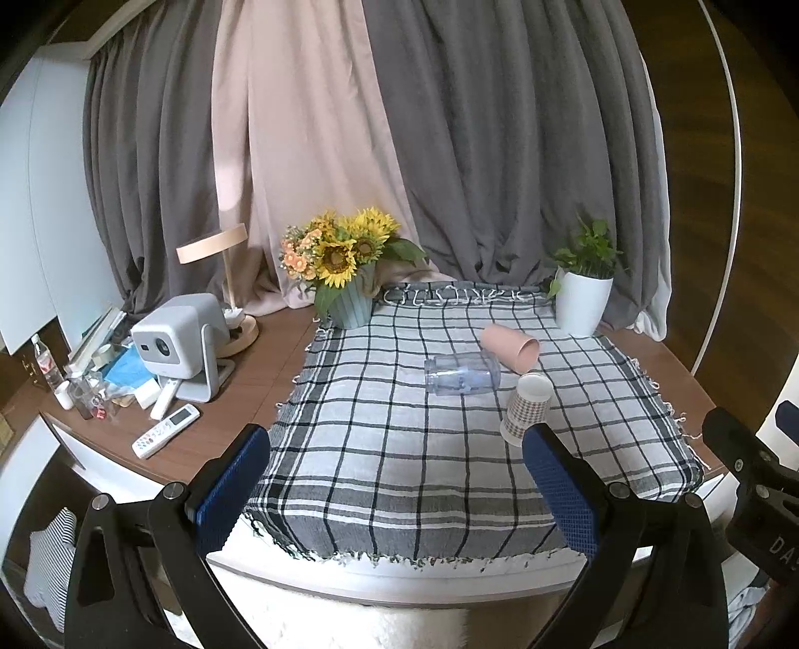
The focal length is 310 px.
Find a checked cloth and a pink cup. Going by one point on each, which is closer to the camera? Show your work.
Checked cloth: pixel (378, 467), depth ≈ 39.2 cm
Pink cup: pixel (514, 348), depth ≈ 51.5 cm
Depths: 39.2 < 51.5
Closer: checked cloth
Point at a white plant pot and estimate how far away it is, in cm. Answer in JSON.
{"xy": [581, 300], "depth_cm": 58.3}
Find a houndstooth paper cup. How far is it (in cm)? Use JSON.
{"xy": [528, 406], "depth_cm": 37.0}
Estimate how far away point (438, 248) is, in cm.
79.4
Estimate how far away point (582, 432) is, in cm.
40.0
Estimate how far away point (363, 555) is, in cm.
39.5
